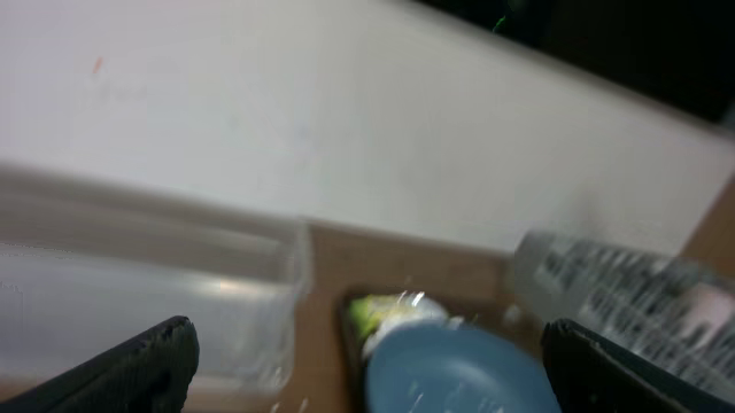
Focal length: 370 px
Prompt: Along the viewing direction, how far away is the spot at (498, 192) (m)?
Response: 0.731

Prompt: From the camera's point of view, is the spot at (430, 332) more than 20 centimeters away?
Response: yes

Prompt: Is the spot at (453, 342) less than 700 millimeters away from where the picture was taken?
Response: yes

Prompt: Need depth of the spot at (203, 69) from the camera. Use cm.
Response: 51.6

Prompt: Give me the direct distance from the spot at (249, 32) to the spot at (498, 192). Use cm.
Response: 51.8

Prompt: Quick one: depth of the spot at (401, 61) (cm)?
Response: 58.2

